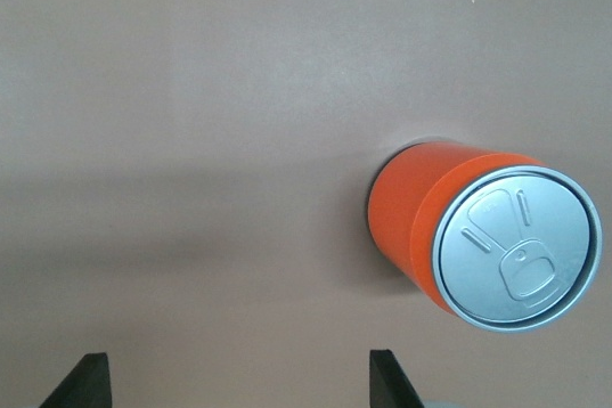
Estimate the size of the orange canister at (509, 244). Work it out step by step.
Physical span ≈ 25.3 cm
Edge pixels: (379, 175), (587, 285)
Span in pixels = √((587 - 379)² + (285 - 175)²) = 235 px
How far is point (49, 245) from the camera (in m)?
0.607
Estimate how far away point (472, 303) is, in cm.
42.5
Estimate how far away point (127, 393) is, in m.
0.654
